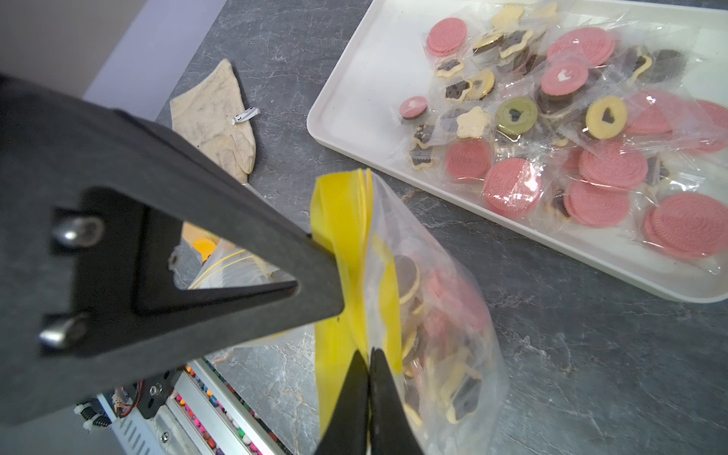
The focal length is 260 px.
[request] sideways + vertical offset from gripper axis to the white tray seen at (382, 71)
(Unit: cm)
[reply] 1.9 right, then 10.1 up
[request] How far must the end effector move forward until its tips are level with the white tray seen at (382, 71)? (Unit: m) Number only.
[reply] 0.308
